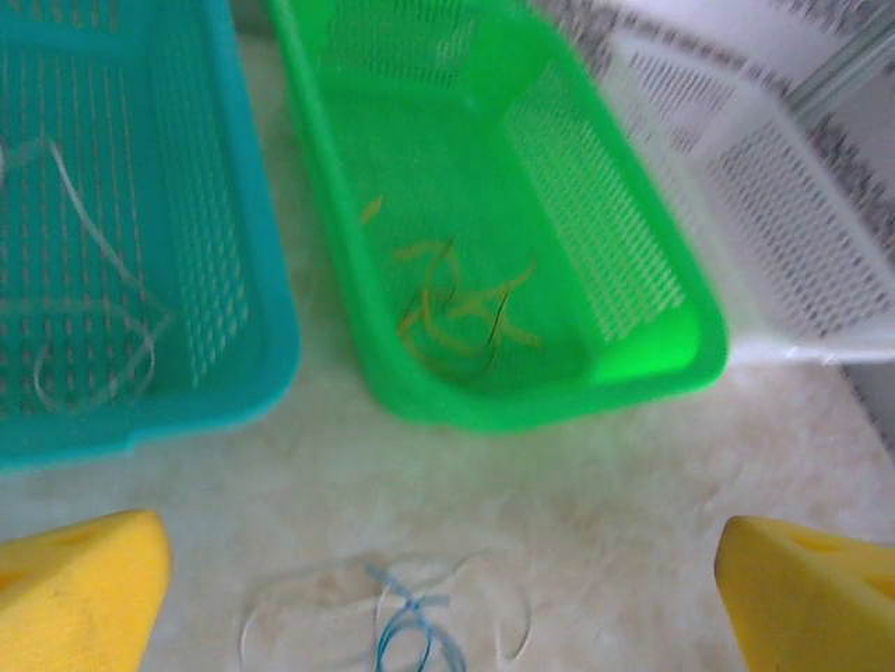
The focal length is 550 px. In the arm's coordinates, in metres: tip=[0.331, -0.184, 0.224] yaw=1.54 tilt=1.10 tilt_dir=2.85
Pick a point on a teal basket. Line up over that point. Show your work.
Teal basket: pixel (132, 84)
Going straight down, the gripper lands at: (236, 637)
Offset right in the picture ≈ -0.135 m
Offset up in the picture ≈ 0.309 m
Picture right, in the arm's axes = (cos(yaw), sin(yaw)) = (cos(1.54), sin(1.54)) = (0.031, 1.000)
Picture up, in the arm's axes = (-sin(yaw), cos(yaw)) = (-1.000, 0.031)
Move = offset right * picture right + offset up * picture up = -0.135 * (0.031, 1.000) + 0.309 * (-1.000, 0.031) = (-0.313, -0.125) m
Target = tip + move = (0.331, -0.184) + (-0.313, -0.125) = (0.018, -0.309) m
Length of the move = sqrt((-0.313)^2 + (-0.125)^2) = 0.337 m
Lined up to begin with (within 0.02 m)? 0.337 >= 0.02, so no
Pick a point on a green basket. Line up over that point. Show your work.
Green basket: pixel (523, 286)
Going straight down, the gripper lands at: (236, 637)
Offset right in the picture ≈ 0.167 m
Offset up in the picture ≈ 0.255 m
Picture right, in the arm's axes = (cos(yaw), sin(yaw)) = (cos(1.54), sin(1.54)) = (0.031, 1.000)
Picture up, in the arm's axes = (-sin(yaw), cos(yaw)) = (-1.000, 0.031)
Move = offset right * picture right + offset up * picture up = 0.167 * (0.031, 1.000) + 0.255 * (-1.000, 0.031) = (-0.250, 0.175) m
Target = tip + move = (0.331, -0.184) + (-0.250, 0.175) = (0.081, -0.009) m
Length of the move = sqrt((-0.250)^2 + 0.175^2) = 0.305 m
Lined up to begin with (within 0.02 m)? 0.305 >= 0.02, so no
